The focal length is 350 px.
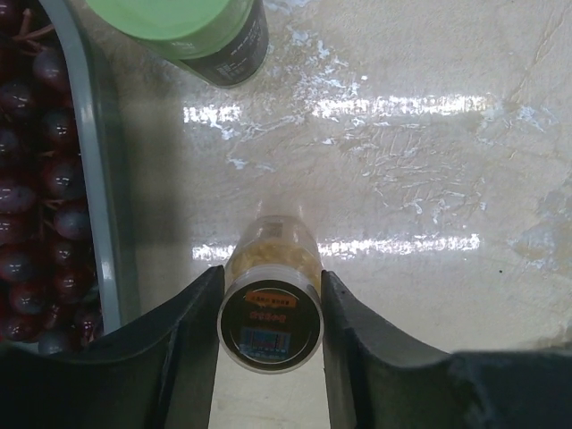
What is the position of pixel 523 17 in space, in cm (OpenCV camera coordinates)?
(12.7, -11.0, 18.9)

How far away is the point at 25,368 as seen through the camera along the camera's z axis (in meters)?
0.039

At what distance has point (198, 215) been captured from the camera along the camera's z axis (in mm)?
216

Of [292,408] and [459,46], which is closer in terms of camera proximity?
[459,46]

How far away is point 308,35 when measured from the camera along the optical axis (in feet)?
0.628

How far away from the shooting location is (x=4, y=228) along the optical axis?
165 mm

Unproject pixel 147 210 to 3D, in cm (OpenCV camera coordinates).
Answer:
(-8.9, -0.4, 21.5)

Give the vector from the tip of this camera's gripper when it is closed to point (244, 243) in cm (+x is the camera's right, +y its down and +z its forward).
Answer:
(-1.4, -1.2, 1.6)

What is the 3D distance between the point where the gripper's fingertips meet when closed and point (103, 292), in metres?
0.079

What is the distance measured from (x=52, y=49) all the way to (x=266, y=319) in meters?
0.164

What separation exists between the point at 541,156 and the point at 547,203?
0.030 metres

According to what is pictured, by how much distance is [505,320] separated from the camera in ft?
0.765

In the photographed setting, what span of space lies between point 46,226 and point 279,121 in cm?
13.7

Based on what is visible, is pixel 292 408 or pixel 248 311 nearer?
pixel 248 311

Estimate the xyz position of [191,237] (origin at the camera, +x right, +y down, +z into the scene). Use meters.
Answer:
(-0.063, 0.013, 0.219)

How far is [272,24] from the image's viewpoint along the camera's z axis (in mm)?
190

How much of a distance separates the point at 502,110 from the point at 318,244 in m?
0.134

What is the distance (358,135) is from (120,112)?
0.139 metres

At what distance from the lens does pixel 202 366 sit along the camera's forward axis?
0.342 ft

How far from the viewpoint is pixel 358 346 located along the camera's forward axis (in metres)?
0.070

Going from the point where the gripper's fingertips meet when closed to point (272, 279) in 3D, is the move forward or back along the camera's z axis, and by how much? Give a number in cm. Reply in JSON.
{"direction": "back", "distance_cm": 2.6}

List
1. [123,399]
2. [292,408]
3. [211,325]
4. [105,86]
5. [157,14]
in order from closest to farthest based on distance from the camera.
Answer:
[123,399], [157,14], [211,325], [105,86], [292,408]

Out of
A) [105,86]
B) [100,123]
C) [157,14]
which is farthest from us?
[105,86]

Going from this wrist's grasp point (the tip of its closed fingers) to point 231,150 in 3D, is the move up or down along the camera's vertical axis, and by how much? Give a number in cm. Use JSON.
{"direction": "up", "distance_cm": 6.4}

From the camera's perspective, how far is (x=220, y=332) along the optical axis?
0.125 meters

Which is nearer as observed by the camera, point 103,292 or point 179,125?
point 103,292

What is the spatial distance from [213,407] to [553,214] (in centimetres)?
26.3
